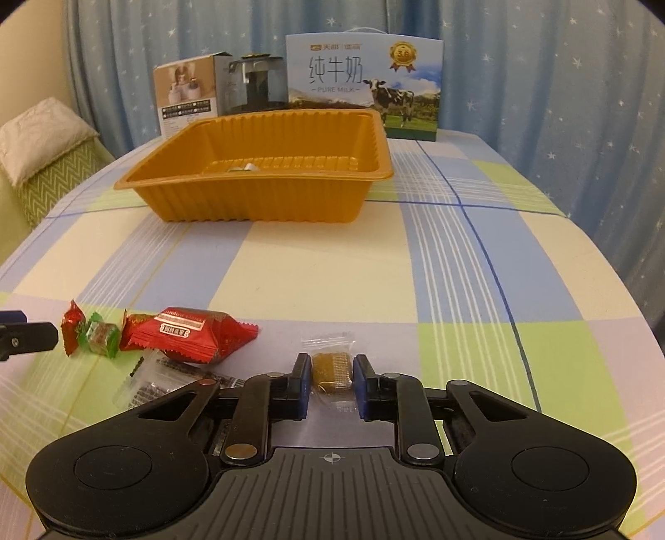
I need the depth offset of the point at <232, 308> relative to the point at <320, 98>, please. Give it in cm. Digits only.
-27
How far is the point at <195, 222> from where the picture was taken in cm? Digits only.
30
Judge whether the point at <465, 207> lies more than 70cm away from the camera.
no
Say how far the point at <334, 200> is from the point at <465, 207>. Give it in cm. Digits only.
16
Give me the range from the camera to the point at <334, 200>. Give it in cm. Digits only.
26
